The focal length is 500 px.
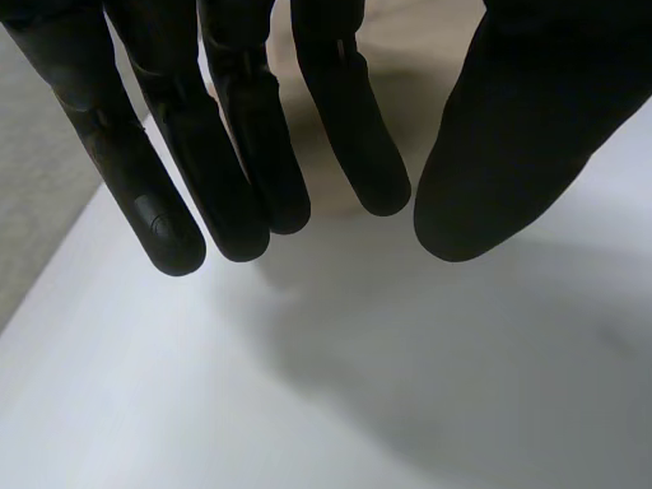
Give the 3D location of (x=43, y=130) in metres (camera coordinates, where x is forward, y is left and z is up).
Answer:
(0.488, 0.278, 0.112)

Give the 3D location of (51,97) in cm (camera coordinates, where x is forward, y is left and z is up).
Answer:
(48.8, 27.0, 14.4)

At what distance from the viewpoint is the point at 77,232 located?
0.495 meters

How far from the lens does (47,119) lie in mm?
489

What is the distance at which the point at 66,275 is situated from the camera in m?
0.454

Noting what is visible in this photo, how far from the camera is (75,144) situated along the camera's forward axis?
50.7cm

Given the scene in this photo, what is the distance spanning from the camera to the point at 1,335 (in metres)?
0.481

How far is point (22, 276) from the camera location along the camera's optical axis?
49.2 cm

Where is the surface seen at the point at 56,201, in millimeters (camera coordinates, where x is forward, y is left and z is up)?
(503, 275, 43)

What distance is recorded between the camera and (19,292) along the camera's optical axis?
0.492m

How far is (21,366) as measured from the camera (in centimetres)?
41.6

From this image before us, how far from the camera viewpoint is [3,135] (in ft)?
1.535
